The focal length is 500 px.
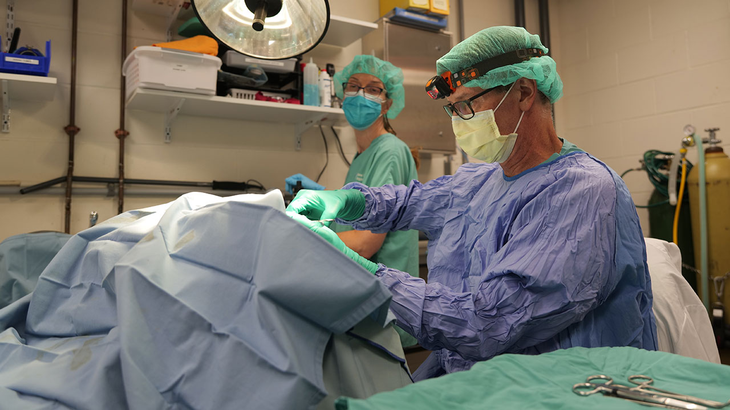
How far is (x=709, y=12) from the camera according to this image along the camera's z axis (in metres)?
2.92

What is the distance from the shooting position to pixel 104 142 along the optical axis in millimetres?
2322

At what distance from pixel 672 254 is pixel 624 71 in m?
2.31

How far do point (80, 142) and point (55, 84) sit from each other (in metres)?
0.27

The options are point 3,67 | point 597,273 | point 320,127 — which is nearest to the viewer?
point 597,273

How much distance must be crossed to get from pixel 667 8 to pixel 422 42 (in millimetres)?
1603

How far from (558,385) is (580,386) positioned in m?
0.02

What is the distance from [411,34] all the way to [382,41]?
0.19m

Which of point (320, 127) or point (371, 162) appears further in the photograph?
point (320, 127)

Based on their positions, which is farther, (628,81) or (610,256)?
(628,81)

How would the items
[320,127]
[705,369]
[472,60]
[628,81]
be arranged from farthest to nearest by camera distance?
[628,81] → [320,127] → [472,60] → [705,369]

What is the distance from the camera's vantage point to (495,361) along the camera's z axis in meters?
0.56

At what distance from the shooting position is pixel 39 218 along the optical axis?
7.23ft

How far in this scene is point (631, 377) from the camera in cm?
54

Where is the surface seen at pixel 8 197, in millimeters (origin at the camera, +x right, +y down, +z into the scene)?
(-1534, -33, 2154)

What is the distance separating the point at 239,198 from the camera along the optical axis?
2.70ft

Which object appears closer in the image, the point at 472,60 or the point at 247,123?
the point at 472,60

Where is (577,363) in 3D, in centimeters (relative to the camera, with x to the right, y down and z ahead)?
(25, 19, 59)

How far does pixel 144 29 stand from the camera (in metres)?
2.41

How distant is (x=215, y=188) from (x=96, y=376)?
196 cm

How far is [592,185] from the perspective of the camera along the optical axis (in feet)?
3.10

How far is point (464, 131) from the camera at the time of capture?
123 centimetres

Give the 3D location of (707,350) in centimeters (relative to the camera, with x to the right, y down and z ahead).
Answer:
(81, 35, 119)
